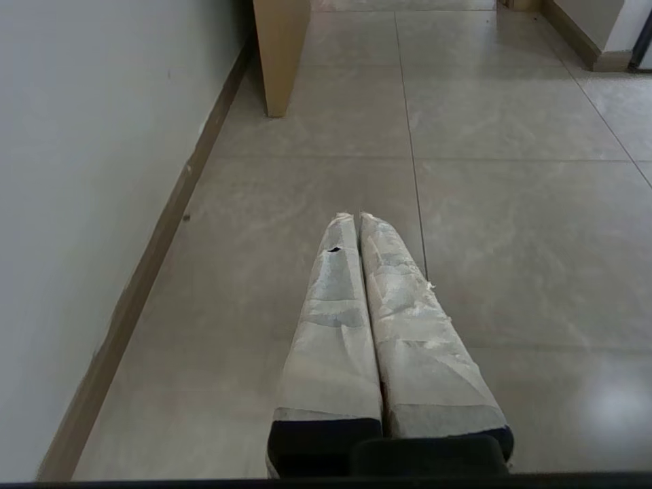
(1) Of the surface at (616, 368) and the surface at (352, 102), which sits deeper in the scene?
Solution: the surface at (352, 102)
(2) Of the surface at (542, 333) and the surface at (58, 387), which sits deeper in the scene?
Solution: the surface at (542, 333)
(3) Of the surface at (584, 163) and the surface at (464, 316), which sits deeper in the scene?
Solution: the surface at (584, 163)
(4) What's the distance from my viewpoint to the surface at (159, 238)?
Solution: 996mm
